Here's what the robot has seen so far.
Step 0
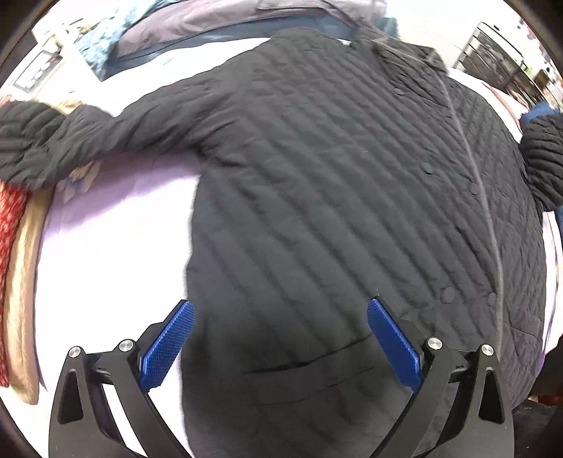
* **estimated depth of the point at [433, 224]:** 15.3 cm.
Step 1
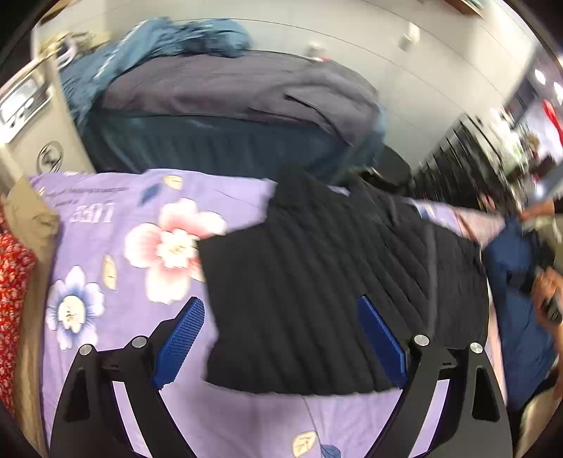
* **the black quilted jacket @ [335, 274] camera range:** 27.6 cm.
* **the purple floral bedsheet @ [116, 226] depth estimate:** 28.3 cm.
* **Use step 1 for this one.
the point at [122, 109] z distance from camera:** 61.8 cm.
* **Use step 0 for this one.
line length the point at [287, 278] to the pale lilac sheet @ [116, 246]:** 21.7 cm.
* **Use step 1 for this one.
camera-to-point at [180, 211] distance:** 31.6 cm.
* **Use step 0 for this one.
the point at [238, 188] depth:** 18.2 cm.
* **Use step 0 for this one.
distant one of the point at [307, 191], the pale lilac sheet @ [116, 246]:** The pale lilac sheet @ [116, 246].
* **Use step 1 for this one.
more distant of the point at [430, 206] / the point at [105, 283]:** The point at [430, 206].
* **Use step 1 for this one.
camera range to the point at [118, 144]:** 79.6 cm.
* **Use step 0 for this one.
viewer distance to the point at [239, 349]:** 14.6 cm.
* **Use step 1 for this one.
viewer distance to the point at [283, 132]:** 59.5 cm.
